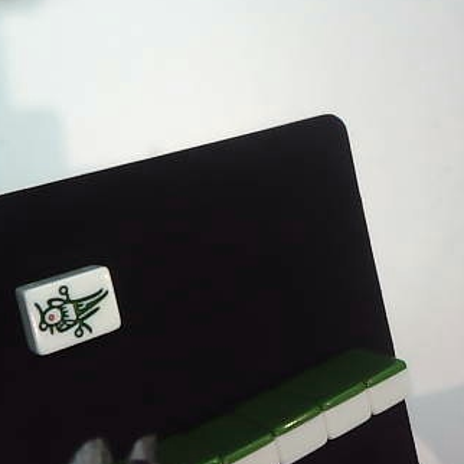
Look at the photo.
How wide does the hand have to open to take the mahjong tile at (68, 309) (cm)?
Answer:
4.6
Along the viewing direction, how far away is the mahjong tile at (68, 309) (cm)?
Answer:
31.5
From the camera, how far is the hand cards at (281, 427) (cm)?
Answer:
34.7
